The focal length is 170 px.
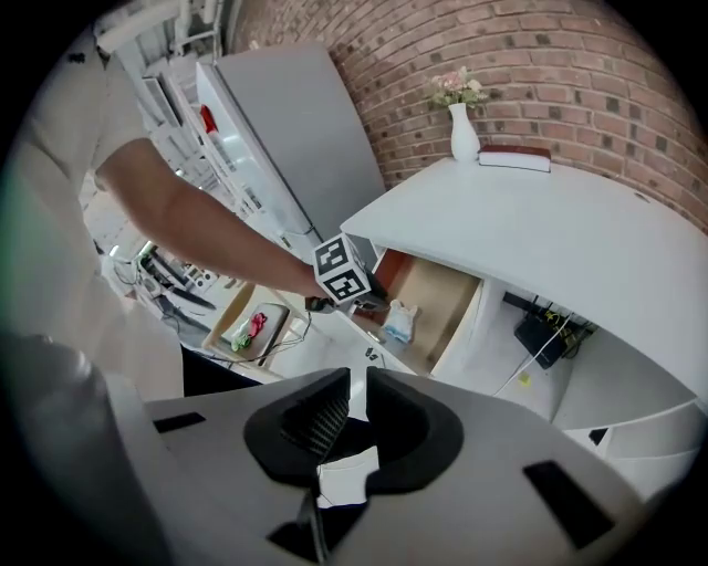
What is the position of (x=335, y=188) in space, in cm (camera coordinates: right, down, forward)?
(-9.7, -45.3, 74.2)

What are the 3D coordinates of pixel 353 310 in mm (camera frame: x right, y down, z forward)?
(-7, 90, 529)

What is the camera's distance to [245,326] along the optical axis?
2.978ft

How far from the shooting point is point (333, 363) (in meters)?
1.044

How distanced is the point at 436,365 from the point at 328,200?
775 millimetres

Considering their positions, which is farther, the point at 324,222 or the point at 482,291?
the point at 324,222

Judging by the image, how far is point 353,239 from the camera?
89.9 cm

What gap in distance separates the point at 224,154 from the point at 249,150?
1.951 ft

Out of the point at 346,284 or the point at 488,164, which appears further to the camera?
the point at 488,164

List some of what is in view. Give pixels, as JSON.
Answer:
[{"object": "book", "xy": [514, 158]}, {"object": "grey cabinet", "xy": [288, 122]}]

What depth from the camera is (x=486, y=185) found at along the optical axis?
321mm

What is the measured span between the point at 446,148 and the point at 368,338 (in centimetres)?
83.7

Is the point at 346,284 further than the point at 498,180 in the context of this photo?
No

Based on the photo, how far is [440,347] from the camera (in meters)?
0.406

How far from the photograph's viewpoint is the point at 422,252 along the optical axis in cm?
26.3

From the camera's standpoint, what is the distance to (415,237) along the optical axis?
28.9 cm

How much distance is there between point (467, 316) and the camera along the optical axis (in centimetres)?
30.3

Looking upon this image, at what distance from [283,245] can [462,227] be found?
4.057 ft
